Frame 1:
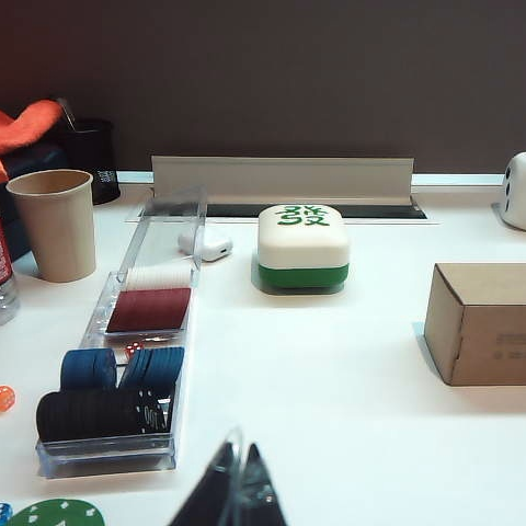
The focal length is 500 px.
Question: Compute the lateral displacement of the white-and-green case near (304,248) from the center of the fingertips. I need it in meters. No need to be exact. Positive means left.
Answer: -0.02

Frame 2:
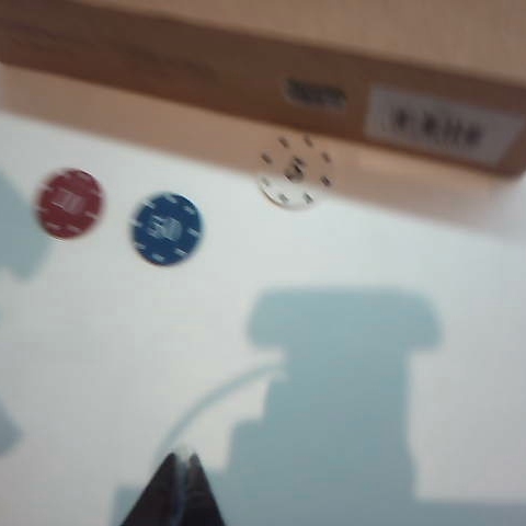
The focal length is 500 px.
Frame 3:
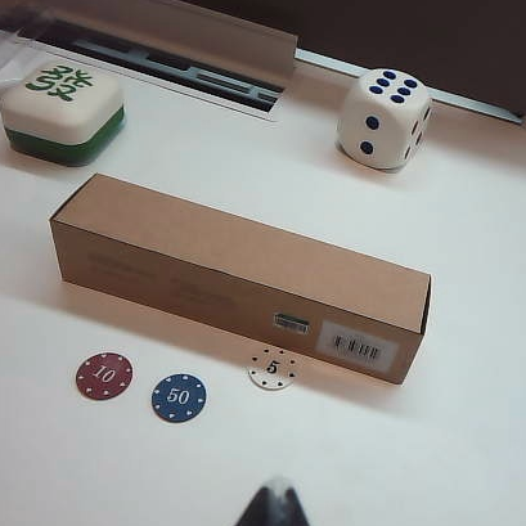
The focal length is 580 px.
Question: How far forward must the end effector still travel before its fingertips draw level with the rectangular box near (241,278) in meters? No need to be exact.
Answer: 0.30

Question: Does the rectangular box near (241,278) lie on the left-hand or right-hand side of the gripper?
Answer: left

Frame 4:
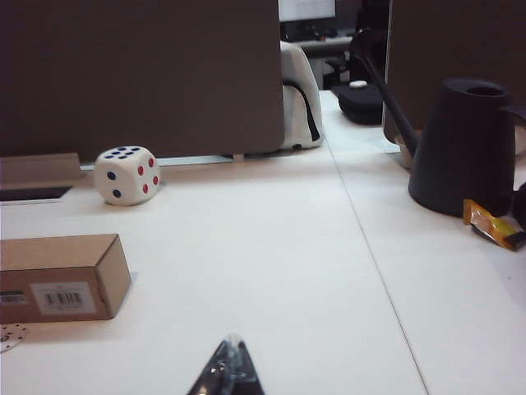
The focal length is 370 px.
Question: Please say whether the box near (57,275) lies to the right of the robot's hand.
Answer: no

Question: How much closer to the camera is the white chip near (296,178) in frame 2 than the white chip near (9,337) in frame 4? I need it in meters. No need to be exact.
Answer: 0.13

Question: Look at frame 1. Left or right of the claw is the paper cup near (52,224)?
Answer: left

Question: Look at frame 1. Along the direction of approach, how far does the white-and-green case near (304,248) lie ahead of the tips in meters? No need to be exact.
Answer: 0.33

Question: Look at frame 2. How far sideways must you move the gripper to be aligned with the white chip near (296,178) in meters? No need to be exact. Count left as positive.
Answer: -0.04

